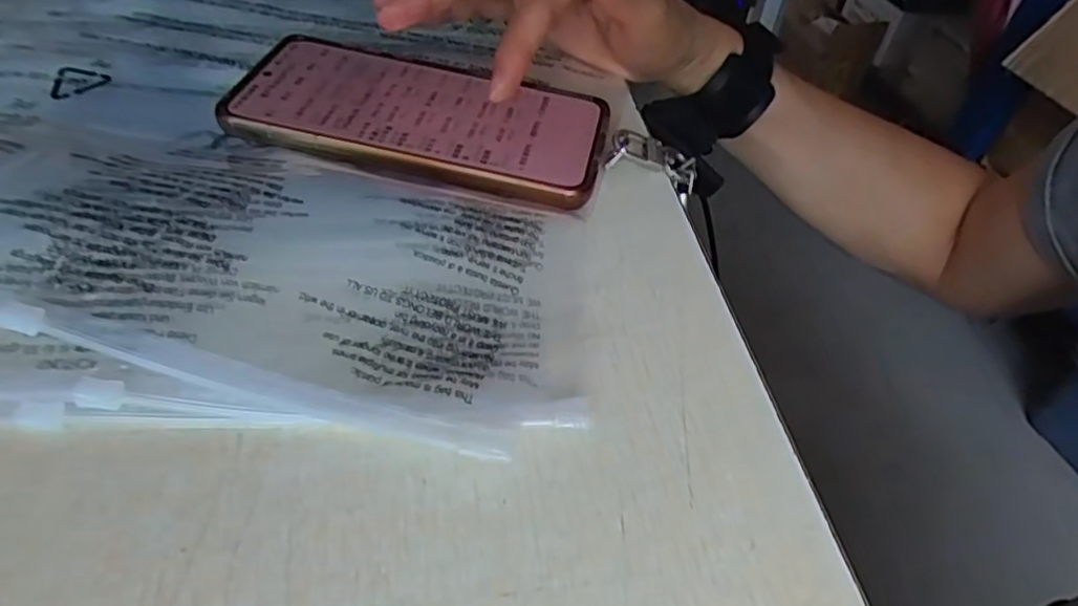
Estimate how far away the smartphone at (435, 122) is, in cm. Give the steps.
Edge pixels: (236, 84), (600, 163)
True size across the line of sight ≈ 16.5 cm
Size in pixels = sqrt((600 - 236)^2 + (163 - 84)^2) = 372 px
Focal length ≈ 680 px
Distance = focal length * true size / size in pixels = 680 * 16.5 / 372 = 30.2 cm
